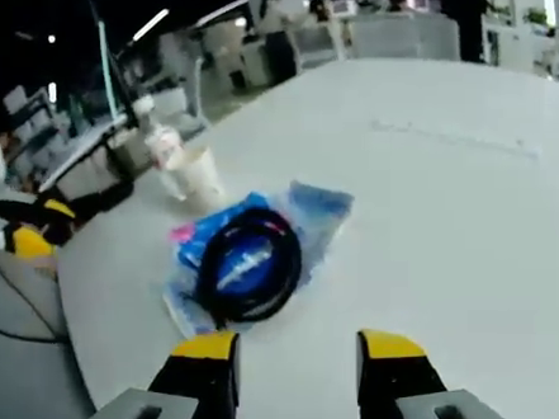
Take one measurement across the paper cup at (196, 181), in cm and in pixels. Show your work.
Physical size: about 5.7 cm
Edges: (179, 190), (217, 171)
Size in pixels = sqrt((217 - 179)^2 + (190 - 171)^2) = 42 px
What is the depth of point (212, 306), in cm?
21.5
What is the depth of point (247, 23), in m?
3.54
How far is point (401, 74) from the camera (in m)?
0.65
